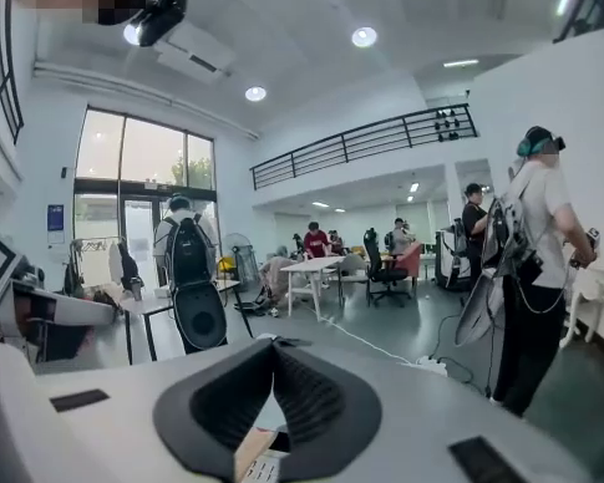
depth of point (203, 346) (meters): 1.13
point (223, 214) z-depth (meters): 4.62
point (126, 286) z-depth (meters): 2.42
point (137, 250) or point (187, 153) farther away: point (187, 153)
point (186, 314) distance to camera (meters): 1.11
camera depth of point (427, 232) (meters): 4.39
